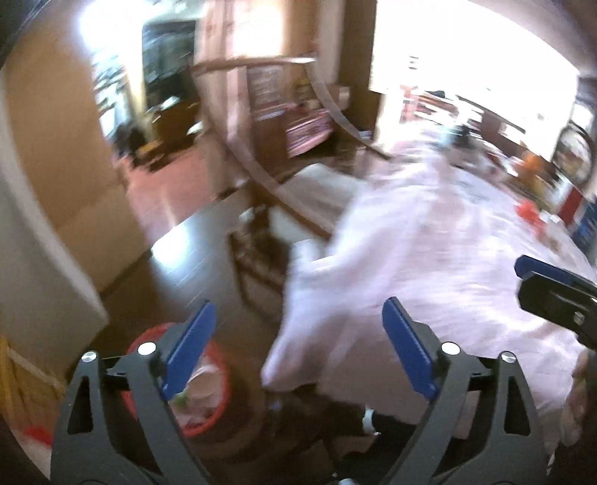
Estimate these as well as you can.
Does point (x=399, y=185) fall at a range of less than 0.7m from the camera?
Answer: yes
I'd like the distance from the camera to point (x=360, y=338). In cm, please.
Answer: about 18.3cm
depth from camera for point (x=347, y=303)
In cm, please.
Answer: about 19.8cm
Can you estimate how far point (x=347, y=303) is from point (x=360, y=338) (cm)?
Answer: about 3.4cm
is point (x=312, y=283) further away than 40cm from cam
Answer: no
